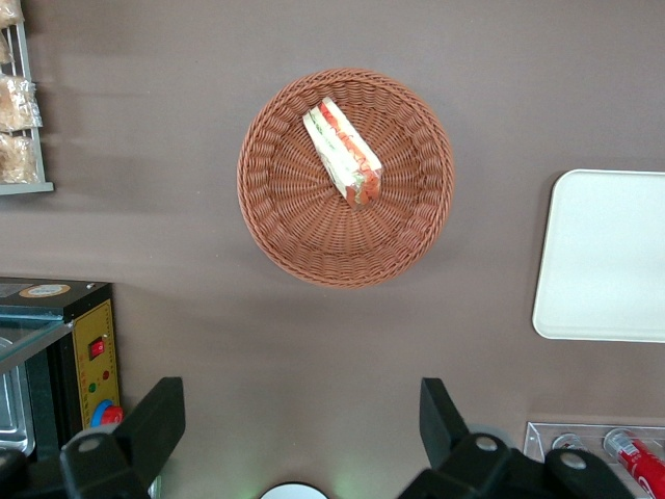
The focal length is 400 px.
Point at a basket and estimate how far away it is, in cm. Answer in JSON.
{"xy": [326, 243], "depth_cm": 60.8}
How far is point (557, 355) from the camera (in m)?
0.654
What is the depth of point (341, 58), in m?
0.562
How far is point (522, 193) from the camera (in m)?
0.599
